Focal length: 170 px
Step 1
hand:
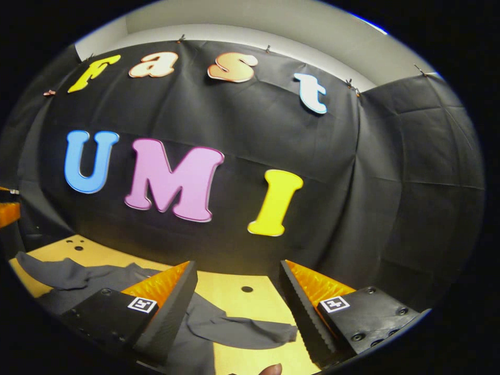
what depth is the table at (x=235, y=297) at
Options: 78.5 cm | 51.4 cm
51.4 cm

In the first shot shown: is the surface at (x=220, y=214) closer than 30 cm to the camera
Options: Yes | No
No

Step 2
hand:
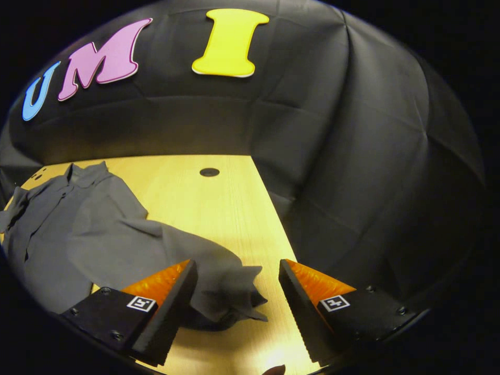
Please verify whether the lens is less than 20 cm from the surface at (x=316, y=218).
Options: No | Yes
No

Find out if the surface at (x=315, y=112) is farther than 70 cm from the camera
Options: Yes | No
No

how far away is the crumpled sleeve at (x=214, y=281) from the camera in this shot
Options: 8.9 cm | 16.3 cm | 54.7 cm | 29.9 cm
16.3 cm

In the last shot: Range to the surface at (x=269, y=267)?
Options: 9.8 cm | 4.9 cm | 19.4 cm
19.4 cm

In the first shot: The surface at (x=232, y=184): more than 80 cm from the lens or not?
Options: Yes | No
No

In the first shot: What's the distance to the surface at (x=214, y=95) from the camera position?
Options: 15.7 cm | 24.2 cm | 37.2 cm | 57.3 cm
57.3 cm

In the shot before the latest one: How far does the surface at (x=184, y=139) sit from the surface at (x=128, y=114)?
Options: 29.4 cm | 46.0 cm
29.4 cm

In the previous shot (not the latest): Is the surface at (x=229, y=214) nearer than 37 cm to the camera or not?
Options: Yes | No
No

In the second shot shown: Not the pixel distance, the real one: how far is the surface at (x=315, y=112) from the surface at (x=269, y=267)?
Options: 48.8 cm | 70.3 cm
48.8 cm

